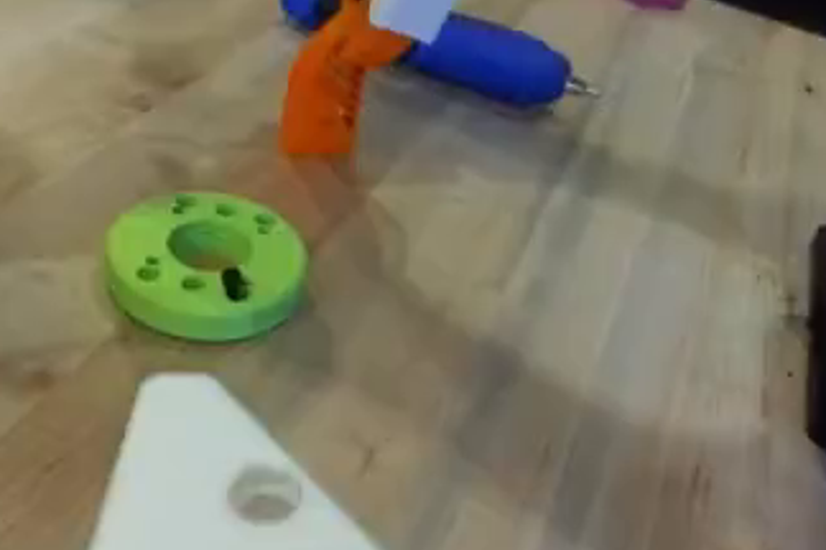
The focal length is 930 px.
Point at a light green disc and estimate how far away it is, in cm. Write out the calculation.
Pixel: (189, 238)
Edge pixels: (105, 266), (307, 266)
Size in pixels = 307 − 105 = 202 px
Physical size ≈ 8.7 cm
Depth = focal length × physical size / size in pixels = 930 × 8.7 / 202 = 40.1 cm
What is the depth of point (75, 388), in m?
0.363
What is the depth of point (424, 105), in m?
0.613
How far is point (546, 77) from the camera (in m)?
0.612
